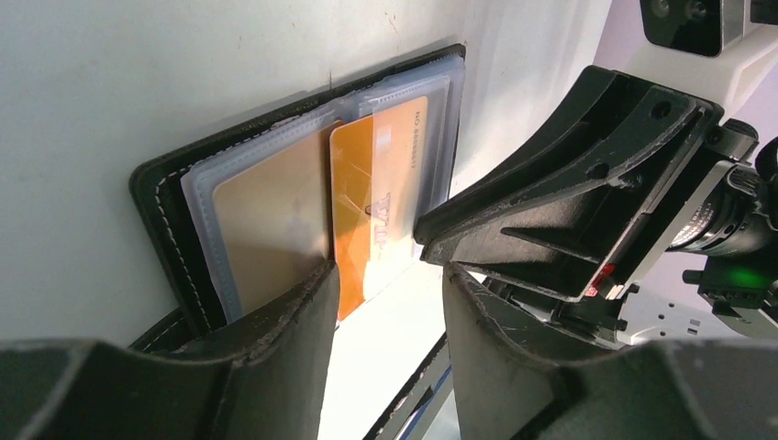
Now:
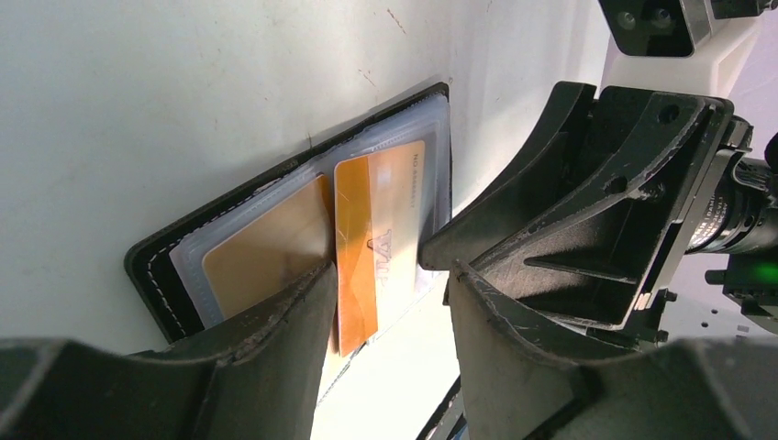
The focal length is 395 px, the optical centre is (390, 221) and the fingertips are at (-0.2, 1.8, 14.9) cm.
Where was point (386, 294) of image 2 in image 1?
[384, 257]
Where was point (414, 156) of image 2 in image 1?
[416, 113]
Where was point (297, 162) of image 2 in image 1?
[317, 102]
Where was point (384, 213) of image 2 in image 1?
[385, 174]
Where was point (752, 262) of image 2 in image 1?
[729, 265]
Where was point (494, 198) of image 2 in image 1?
[500, 181]
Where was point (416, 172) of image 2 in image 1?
[418, 131]
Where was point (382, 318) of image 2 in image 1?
[374, 282]
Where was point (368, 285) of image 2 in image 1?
[366, 250]
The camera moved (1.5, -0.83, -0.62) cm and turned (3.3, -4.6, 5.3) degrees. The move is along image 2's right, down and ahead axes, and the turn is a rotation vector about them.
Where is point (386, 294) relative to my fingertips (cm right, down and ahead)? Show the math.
In image 1: (384, 257)
Lens distortion: small
Without the rotation = (384, 257) rotated by (-3.3, 4.6, -5.3) degrees = (420, 279)
Disparity in x = 420 - 386 = 34 px
Pixels from centre = 420 - 390 = 30 px
Depth = (focal length * move right - pixels from centre * move ahead) / disparity = (395 * 1.5 - 30 * (-0.62)) / 34 = (592.5 - (-18.6)) / 34 = 611.1 / 34 = 18.0 cm
Right of the camera = (x - centre x) * depth / focal length = (386 - 390) * 18.0 / 395 = -0.2 cm
Down from the camera = (y - centre y) * depth / focal length = (294 - 221) * 18.0 / 395 = 3.3 cm
Offset = (right, down, depth) - fingertips = (-0.2, 3.3, 18.0) - (-0.2, 1.8, 14.9) = (0.0, 1.5, 3.1) cm
Is that point where the fingertips would close? no
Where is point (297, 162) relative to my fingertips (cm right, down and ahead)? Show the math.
In image 1: (317, 102)
Lens distortion: small
Without the rotation = (317, 102) rotated by (-3.3, 4.6, -5.3) degrees = (341, 133)
Disparity in x = 341 - 297 = 44 px
Pixels from centre = 341 - 390 = -49 px
Depth = (focal length * move right - pixels from centre * move ahead) / disparity = (395 * 1.5 - (-49) * (-0.62)) / 44 = (592.5 - 30.38) / 44 = 562.12 / 44 = 12.8 cm
Right of the camera = (x - centre x) * depth / focal length = (297 - 390) * 12.8 / 395 = -3.0 cm
Down from the camera = (y - centre y) * depth / focal length = (162 - 221) * 12.8 / 395 = -1.9 cm
Offset = (right, down, depth) - fingertips = (-3.0, -1.9, 12.8) - (-0.2, 1.8, 14.9) = (-2.8, -3.7, -2.1) cm
Is that point where the fingertips would close? no
